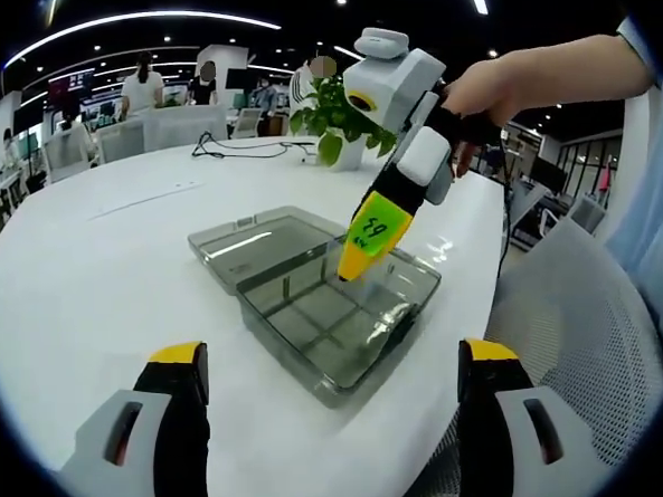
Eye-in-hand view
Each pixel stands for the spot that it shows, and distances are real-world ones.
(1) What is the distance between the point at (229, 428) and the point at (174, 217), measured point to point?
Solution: 33.4 cm
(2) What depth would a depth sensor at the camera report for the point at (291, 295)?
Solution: 22.7 cm
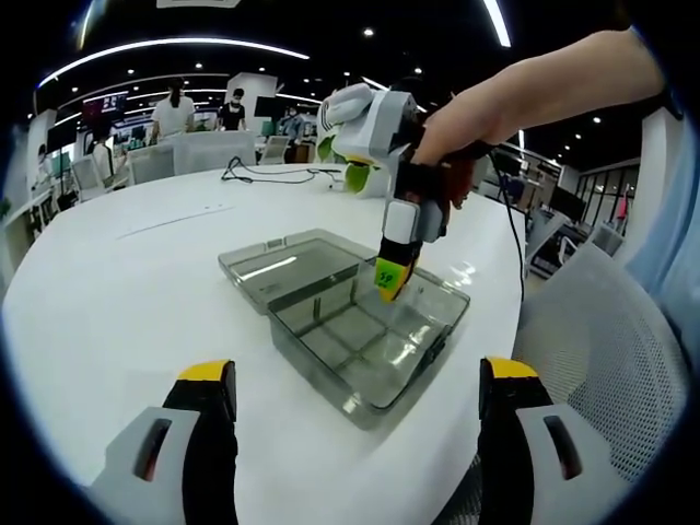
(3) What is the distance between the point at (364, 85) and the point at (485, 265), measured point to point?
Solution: 39.9 cm
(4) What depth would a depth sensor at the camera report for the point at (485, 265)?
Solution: 41.7 cm
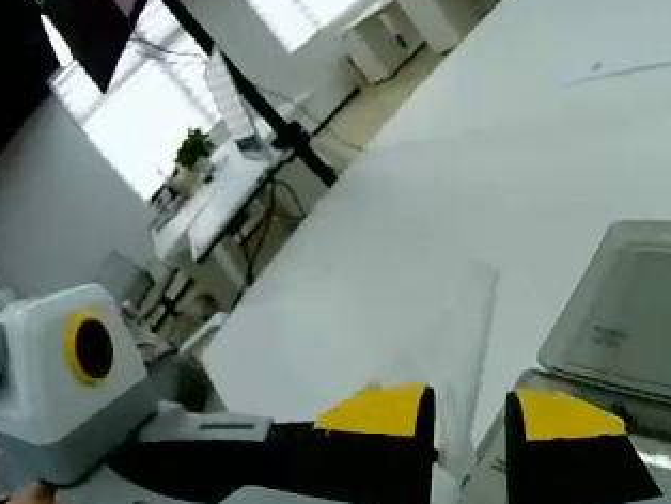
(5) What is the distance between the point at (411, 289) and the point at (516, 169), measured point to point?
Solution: 16.8 cm
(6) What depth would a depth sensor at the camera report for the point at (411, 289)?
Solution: 44.8 cm
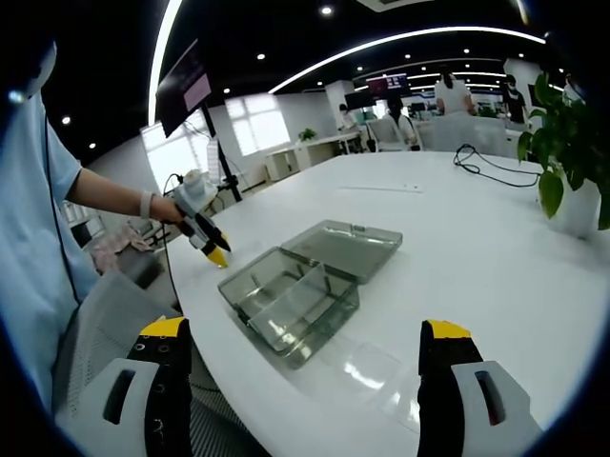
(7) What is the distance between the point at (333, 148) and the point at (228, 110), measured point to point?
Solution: 288.0 cm
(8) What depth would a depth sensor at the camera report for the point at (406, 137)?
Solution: 171.8 cm
